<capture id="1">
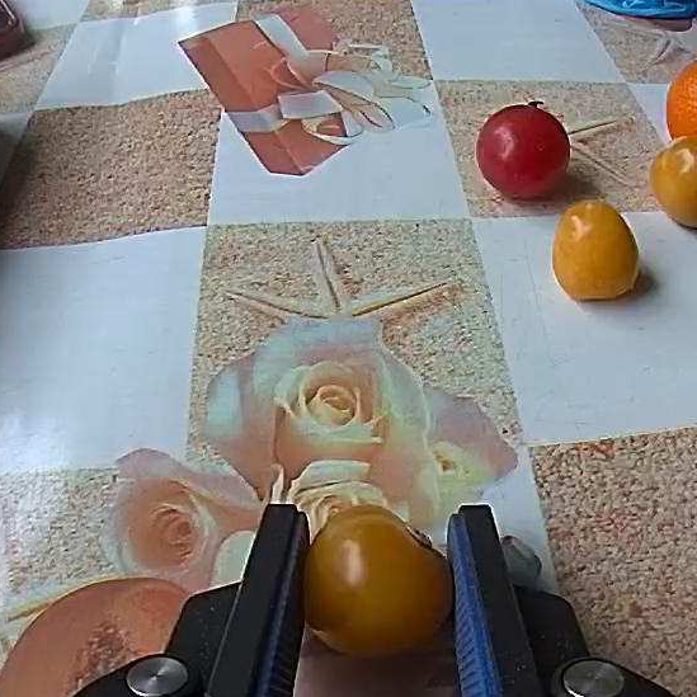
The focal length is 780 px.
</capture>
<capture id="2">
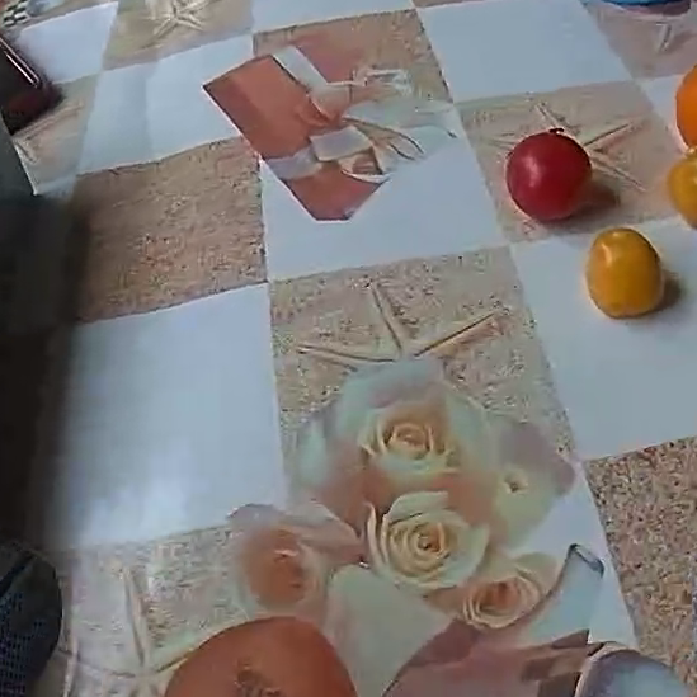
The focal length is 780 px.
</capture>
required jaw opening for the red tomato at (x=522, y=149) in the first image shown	2.4 cm
